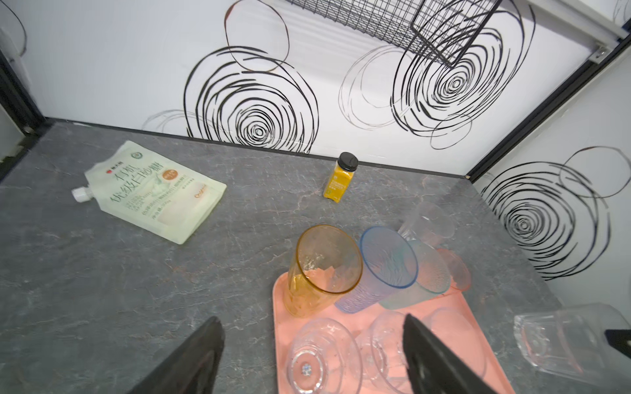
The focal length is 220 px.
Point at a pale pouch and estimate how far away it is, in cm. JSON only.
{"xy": [145, 189], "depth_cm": 38.1}
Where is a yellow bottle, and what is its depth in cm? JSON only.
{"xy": [345, 168], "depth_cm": 44.4}
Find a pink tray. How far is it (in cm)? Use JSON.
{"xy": [288, 324], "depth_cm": 33.1}
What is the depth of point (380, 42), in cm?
46.2
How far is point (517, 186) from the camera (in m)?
0.692
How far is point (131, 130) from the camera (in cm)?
49.7
